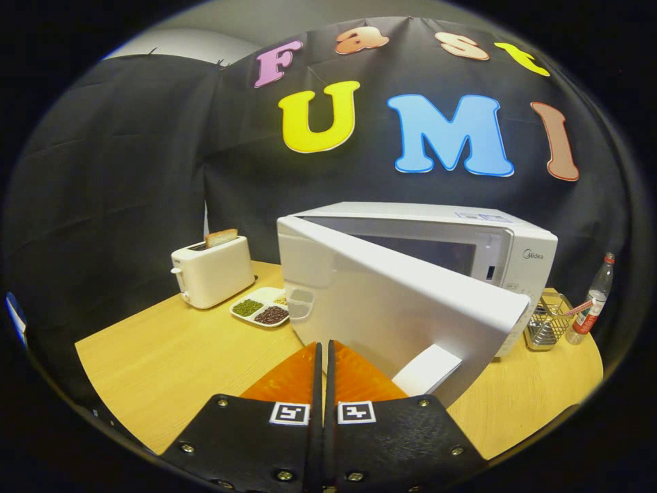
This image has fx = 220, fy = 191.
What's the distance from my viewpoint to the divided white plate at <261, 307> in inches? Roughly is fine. 19
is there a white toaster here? Yes
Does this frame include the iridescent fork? No
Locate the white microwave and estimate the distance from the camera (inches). <499, 247>, 8 in
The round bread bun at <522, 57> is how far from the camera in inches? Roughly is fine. Round bread bun not visible
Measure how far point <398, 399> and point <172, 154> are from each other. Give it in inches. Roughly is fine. 40
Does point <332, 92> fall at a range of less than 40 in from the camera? Yes
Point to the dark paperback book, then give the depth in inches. No dark paperback book in this image
